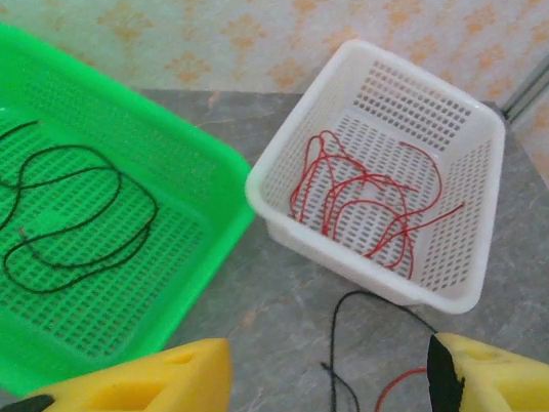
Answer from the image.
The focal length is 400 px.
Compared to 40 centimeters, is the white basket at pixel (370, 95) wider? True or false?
false
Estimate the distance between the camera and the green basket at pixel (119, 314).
39.1 centimeters
